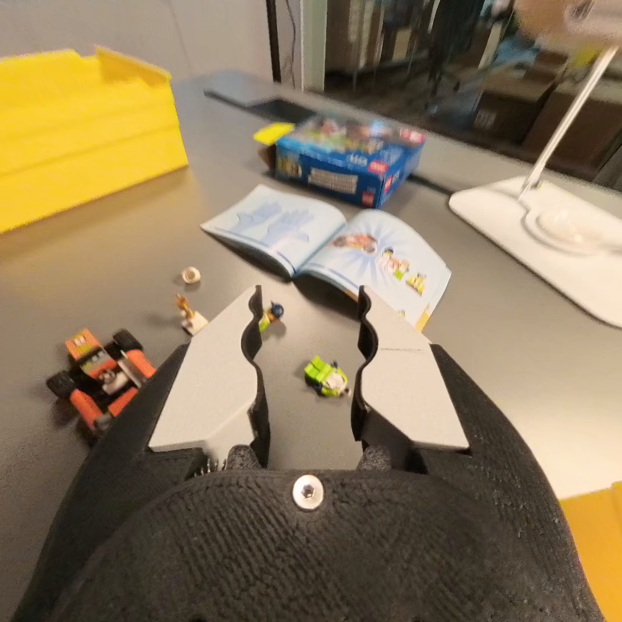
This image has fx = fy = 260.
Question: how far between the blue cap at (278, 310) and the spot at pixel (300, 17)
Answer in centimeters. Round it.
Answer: 360 cm

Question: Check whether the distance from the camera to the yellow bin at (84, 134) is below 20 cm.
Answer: No

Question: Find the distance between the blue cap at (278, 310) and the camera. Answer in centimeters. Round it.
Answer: 21 cm

